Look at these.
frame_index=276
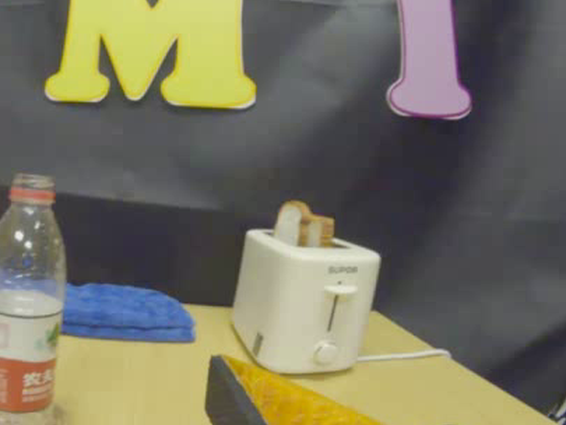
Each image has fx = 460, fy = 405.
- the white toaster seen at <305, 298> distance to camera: 48.6 centimeters
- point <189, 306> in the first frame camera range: 72.4 centimeters
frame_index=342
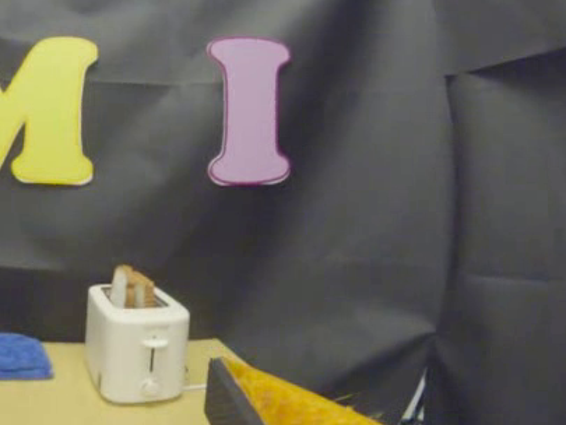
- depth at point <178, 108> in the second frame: 77.1 centimeters
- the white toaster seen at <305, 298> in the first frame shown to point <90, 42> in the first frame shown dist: 58.1 centimeters
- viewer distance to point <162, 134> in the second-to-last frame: 67.9 centimeters
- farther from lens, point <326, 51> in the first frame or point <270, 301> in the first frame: point <326, 51> in the first frame
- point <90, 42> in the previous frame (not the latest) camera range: 66.4 centimeters
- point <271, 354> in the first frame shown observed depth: 49.9 centimeters
